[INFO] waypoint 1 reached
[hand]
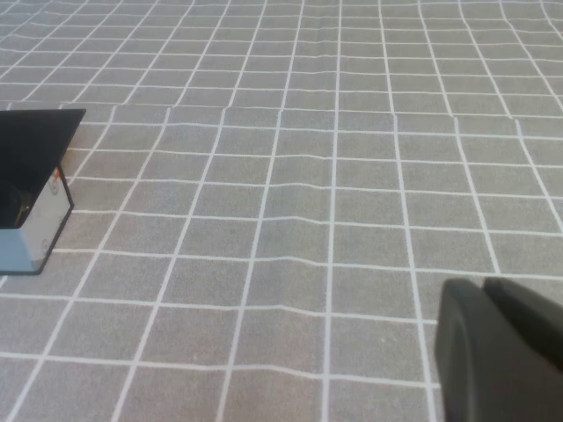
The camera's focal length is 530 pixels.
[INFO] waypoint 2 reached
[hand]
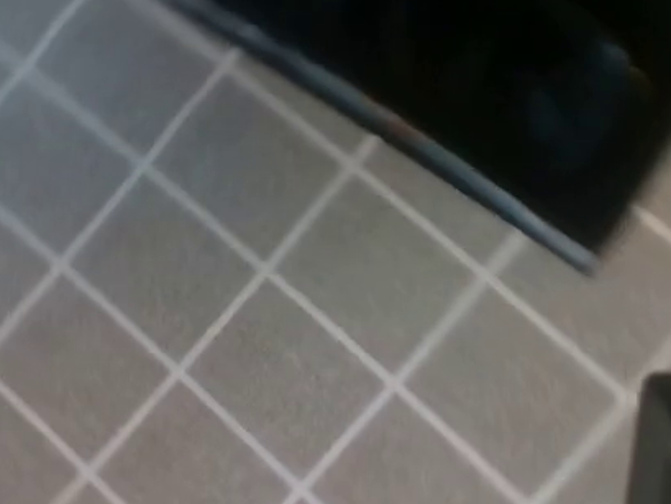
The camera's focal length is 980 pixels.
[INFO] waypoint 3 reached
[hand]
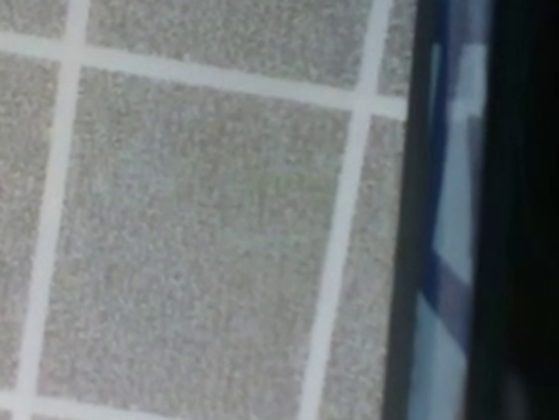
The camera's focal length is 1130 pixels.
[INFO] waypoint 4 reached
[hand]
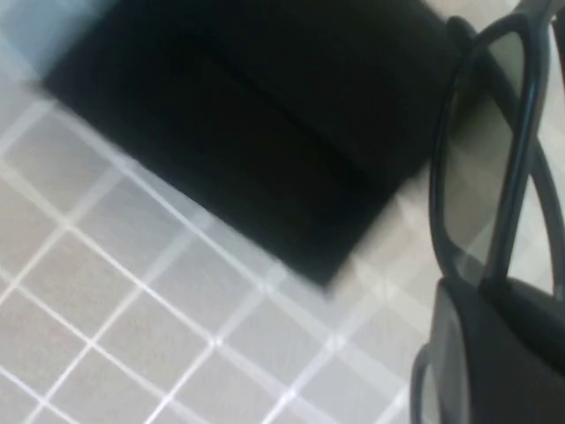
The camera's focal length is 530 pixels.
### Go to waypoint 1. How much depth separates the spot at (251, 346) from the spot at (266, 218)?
The spot at (266, 218) is farther by 8.4 cm.

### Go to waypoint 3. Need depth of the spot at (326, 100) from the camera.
15.0 cm.

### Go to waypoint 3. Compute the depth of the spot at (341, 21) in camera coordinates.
The camera is 14.8 cm from the spot at (341, 21).

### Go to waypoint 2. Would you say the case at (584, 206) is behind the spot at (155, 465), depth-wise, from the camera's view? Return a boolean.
False

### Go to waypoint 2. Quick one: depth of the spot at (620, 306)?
26.7 cm or so.

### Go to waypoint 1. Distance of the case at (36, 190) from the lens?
32.8 cm.

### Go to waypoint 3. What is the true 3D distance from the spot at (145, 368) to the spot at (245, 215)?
Straight line: 2.5 cm.

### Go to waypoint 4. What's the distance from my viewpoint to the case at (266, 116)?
25.1 cm.

